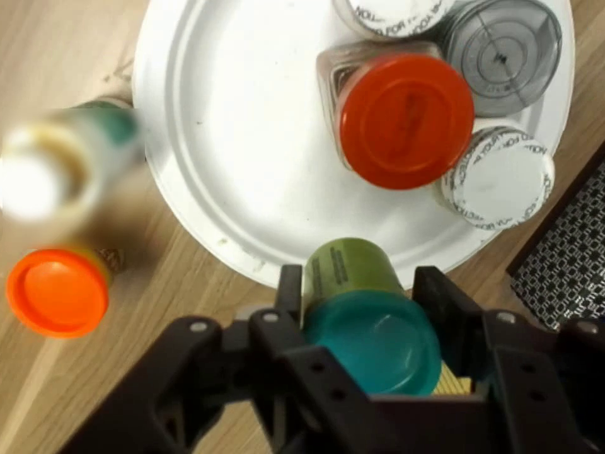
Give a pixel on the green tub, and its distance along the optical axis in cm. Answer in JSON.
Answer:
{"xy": [375, 340], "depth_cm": 14.8}

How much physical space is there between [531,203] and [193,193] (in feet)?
0.537

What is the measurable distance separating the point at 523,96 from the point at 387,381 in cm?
12.5

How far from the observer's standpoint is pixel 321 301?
0.153 m

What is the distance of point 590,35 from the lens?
0.245 meters

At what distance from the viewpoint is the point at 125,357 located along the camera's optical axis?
0.317 m

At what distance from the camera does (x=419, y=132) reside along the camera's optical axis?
5.96 inches

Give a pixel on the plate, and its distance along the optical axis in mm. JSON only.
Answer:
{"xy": [249, 126], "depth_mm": 255}

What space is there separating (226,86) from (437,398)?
0.197 metres

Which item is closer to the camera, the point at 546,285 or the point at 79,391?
the point at 546,285

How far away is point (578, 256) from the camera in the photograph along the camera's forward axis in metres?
0.244

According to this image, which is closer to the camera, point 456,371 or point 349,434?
point 349,434

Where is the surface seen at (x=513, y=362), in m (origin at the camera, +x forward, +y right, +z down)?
(0.100, 0.044, 0.029)

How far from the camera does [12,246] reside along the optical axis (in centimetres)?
28.1

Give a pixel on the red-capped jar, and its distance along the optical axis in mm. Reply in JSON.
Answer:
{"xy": [406, 120], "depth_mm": 150}

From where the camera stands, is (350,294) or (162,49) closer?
(350,294)

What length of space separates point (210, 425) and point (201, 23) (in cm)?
18.8

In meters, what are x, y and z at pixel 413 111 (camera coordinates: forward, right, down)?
(0.149, 0.035, -0.037)

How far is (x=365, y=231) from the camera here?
28.3 cm

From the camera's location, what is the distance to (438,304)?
0.504 feet
